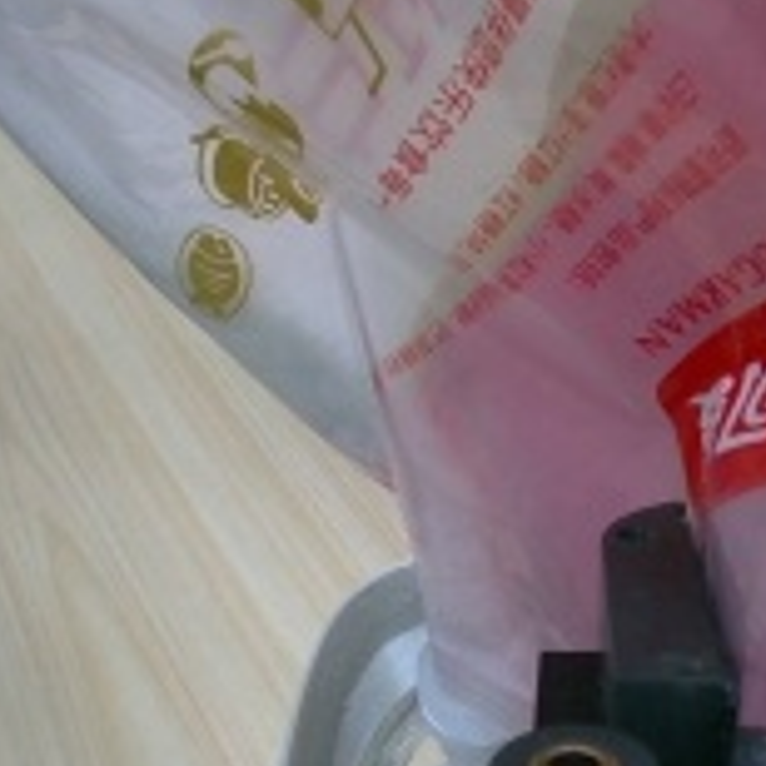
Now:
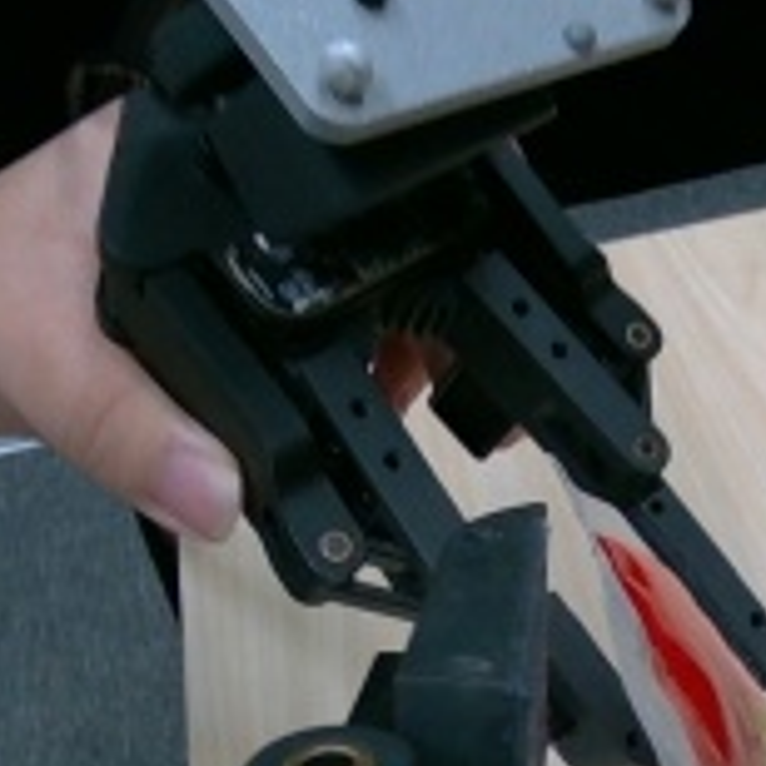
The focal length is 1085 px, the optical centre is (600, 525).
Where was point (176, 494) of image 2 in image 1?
out of view
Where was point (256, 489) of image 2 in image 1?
moved
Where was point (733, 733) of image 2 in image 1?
moved
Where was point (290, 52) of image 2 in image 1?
out of view
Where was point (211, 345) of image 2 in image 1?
out of view
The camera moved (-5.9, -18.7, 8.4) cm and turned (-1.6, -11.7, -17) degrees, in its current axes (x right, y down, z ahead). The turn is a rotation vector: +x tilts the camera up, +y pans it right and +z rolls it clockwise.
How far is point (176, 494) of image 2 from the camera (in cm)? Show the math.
Match in image 1: out of view, so can't triangulate
Depth by eye ≈ 17.7 cm
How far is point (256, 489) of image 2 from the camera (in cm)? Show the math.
Match in image 1: it moved, so can't triangulate
Depth by eye ≈ 17.8 cm
